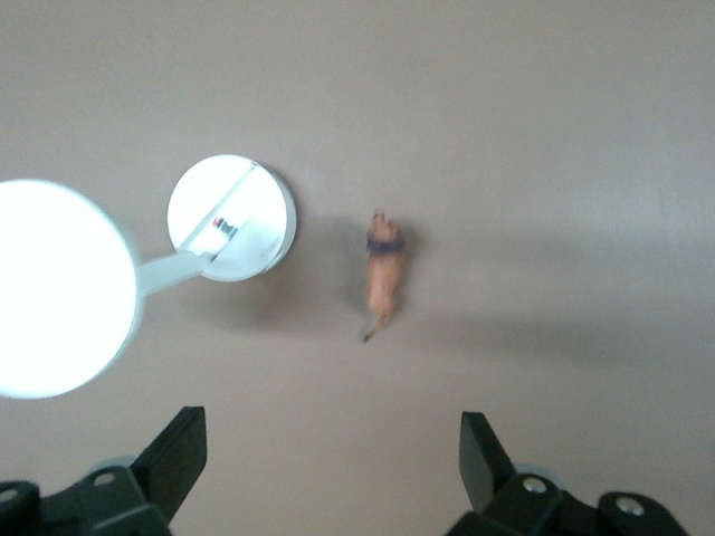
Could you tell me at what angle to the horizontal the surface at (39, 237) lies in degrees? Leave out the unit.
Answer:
7
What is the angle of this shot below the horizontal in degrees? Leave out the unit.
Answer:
81
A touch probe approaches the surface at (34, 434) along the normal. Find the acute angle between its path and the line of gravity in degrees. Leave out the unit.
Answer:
0
